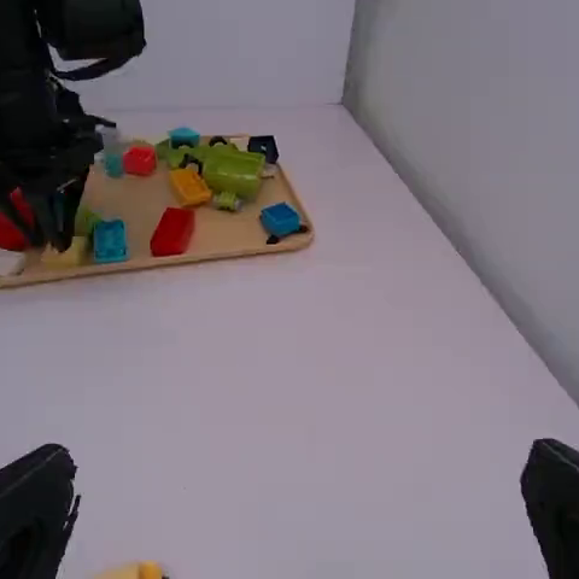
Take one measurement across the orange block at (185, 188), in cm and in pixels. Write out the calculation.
Actual size ~ 3.9 cm
Edges: (175, 196), (200, 178)
Size in the image = sqrt((200 - 175)**2 + (196 - 178)**2) = 31 px
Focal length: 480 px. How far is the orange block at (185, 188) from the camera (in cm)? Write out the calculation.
Depth = focal length * actual size / size in the image = 480 * 3.9 / 31 = 60.4 cm
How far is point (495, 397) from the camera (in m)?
0.42
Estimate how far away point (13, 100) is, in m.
0.34
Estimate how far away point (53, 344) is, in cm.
41.3
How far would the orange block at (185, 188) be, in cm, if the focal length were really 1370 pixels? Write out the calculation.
Depth = focal length * actual size / size in the image = 1370 * 3.9 / 31 = 172.4 cm
